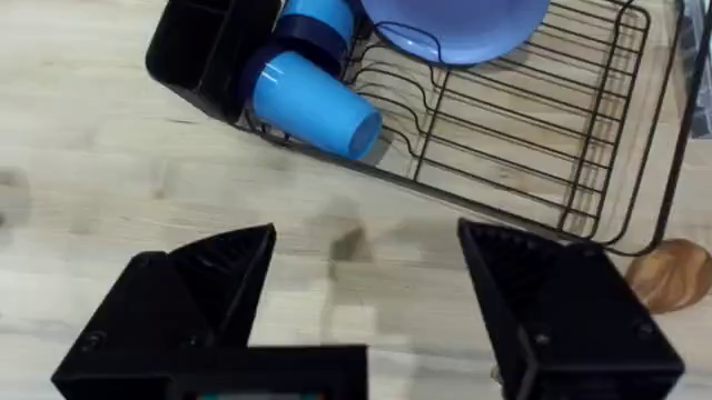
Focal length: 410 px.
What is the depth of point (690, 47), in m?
0.448
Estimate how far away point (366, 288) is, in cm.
43.4
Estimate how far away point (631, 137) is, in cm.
45.1
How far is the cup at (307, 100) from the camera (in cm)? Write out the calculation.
Actual span ~ 12.8 cm
Edge pixels: (250, 72), (377, 136)
Span in pixels = sqrt((377 - 250)**2 + (136 - 72)**2) = 142 px
Distance = focal length * actual span / span in pixels = 410 * 12.8 / 142 = 37.0 cm
